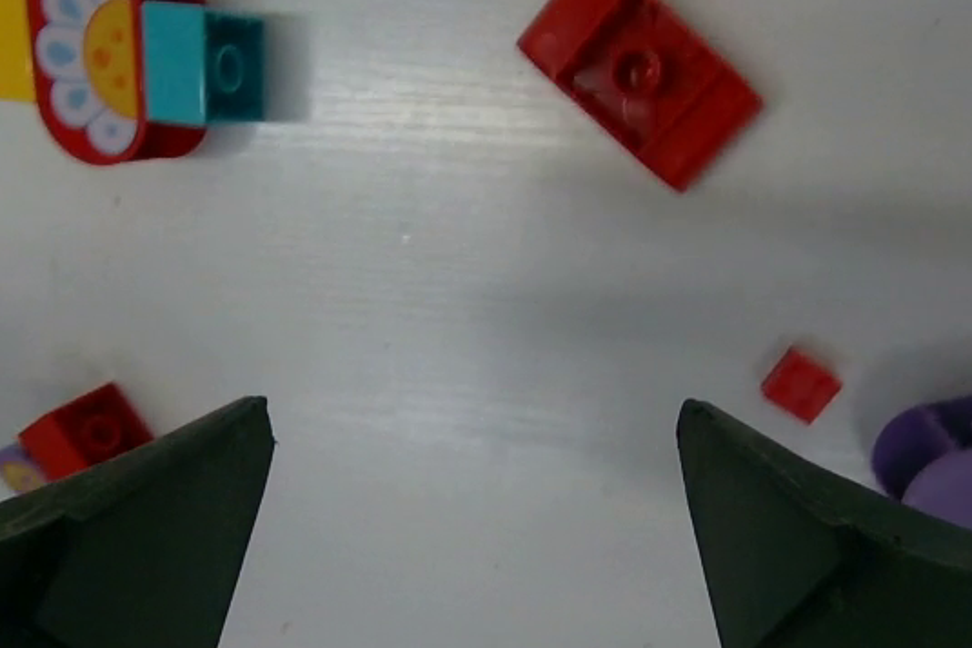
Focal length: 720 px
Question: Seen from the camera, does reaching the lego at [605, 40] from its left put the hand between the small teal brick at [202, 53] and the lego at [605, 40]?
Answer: yes

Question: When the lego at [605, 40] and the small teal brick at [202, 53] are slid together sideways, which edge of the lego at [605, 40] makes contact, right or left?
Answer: left

